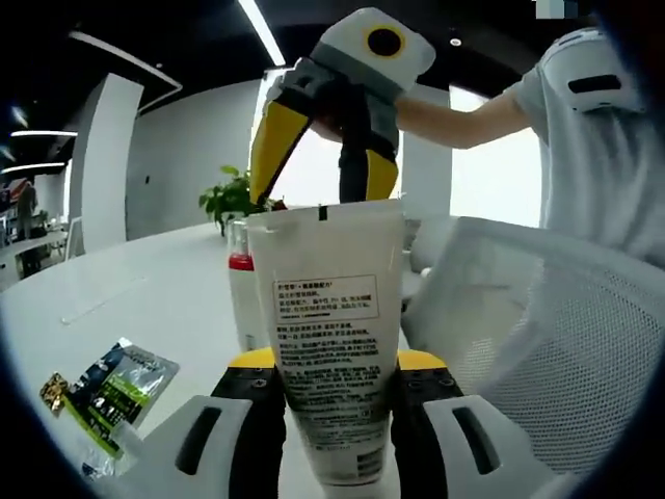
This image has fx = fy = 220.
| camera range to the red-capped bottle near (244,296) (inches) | 8.0 |
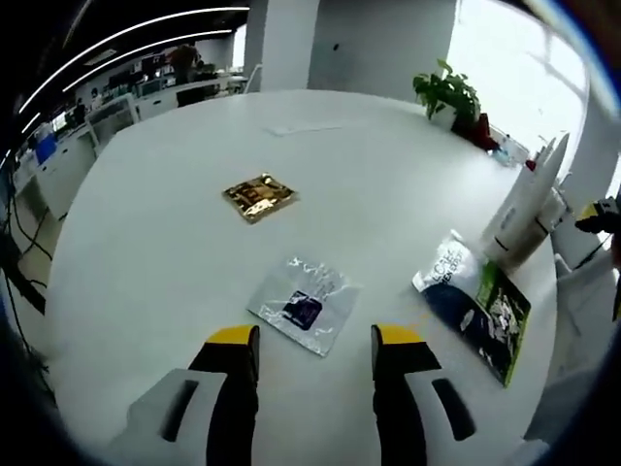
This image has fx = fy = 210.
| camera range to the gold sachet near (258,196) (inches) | 8.3 |
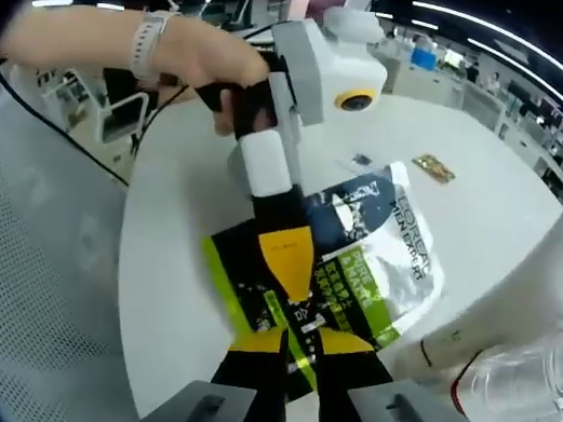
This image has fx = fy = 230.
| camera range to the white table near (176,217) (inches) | 7.9 |
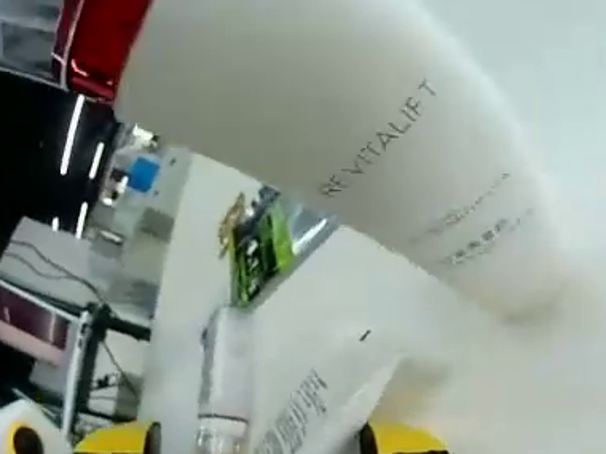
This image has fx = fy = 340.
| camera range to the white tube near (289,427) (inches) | 4.8 |
